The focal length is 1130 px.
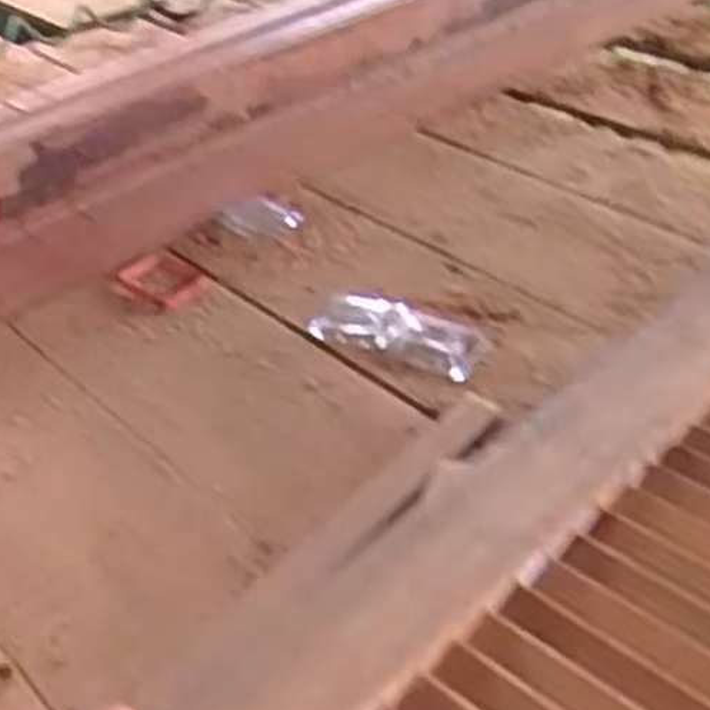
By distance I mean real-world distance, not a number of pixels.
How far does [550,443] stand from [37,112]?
705 mm

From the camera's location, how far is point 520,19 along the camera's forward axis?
149.4cm

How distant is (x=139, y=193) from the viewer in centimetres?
115.3

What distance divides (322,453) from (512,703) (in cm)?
39.6

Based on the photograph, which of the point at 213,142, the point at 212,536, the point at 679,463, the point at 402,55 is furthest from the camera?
the point at 402,55

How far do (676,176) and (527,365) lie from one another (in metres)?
0.34

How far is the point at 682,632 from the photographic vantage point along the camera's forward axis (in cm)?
57.1

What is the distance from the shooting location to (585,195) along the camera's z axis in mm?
1256

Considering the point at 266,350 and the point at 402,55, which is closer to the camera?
the point at 266,350

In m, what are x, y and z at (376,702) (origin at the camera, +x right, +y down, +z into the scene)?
(0.007, 0.148, 0.512)

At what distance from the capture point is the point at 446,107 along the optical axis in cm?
139.6

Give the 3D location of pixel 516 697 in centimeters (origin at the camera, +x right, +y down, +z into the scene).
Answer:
(6.8, 14.9, 53.1)

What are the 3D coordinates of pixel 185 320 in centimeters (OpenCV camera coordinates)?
(-16.0, -3.3, 105.5)

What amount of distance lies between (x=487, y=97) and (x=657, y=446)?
0.85 m

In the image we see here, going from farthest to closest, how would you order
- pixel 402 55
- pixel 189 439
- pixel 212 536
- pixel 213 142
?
pixel 402 55 > pixel 213 142 > pixel 189 439 > pixel 212 536

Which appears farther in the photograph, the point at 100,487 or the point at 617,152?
the point at 617,152

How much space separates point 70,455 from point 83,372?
11.2 centimetres

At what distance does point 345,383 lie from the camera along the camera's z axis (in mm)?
981

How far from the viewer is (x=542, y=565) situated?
0.59 m

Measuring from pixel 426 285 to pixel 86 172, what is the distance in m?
0.35

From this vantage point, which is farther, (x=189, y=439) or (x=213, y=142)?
(x=213, y=142)

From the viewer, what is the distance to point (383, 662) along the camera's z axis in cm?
52.6

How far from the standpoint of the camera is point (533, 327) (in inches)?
41.58
